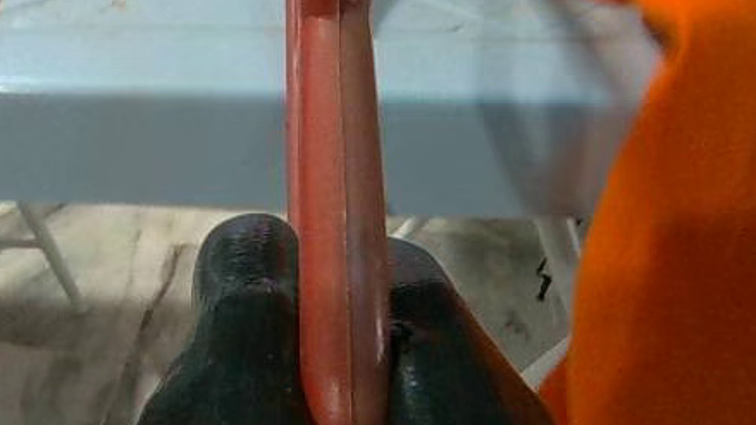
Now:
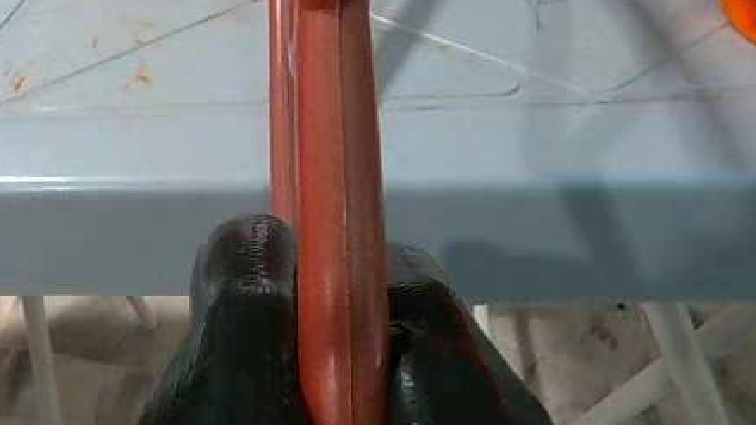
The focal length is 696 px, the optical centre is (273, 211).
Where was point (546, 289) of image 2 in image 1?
[480, 203]
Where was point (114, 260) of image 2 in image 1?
[87, 166]
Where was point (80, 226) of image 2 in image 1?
[57, 129]
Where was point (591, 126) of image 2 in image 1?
[524, 55]
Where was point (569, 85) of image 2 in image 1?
[505, 25]
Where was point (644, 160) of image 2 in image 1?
[568, 82]
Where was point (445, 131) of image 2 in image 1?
[398, 54]
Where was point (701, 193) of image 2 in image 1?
[613, 112]
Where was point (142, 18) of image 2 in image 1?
out of view
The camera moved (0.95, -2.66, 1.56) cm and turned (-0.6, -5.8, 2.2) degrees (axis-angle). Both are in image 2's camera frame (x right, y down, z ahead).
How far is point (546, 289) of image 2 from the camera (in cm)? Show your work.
In image 1: (480, 203)
Lens distortion: small
Without the rotation = (480, 203) rotated by (0.6, 5.8, -2.2) degrees = (559, 186)
Parallax in y = 186 − 289 = -103 px
Pixels from centre = 186 − 211 = -25 px
Depth = (focal length × move down − pixels from centre × move ahead) / parallax = (696 × (-2.66) − (-25) × 1.56) / (-103) = (-1851.36 − (-39)) / (-103) = -1812.36 / (-103) = 17.6 cm
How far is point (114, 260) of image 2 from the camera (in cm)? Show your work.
In image 1: (87, 166)
Lens distortion: small
Without the rotation = (87, 166) rotated by (0.6, 5.8, -2.2) degrees = (159, 165)
Parallax in y = 165 − 260 = -95 px
Pixels from centre = 165 − 211 = -46 px
Depth = (focal length × move down − pixels from centre × move ahead) / parallax = (696 × (-2.66) − (-46) × 1.56) / (-95) = (-1851.36 − (-71.76)) / (-95) = -1779.6 / (-95) = 18.7 cm
